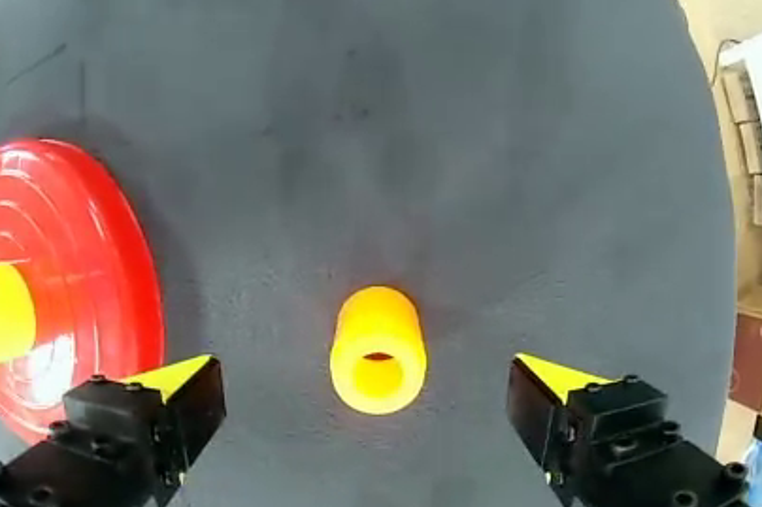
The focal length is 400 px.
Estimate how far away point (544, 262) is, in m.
0.155
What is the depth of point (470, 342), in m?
0.156
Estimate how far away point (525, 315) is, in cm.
15.6
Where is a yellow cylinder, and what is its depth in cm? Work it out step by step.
Location: (378, 357)
Opposite edges: (332, 350), (423, 350)
Span in pixels = 423 − 332 = 91 px
Actual span ≈ 2.6 cm
Distance = focal length × actual span / span in pixels = 400 × 2.6 / 91 = 11.4 cm
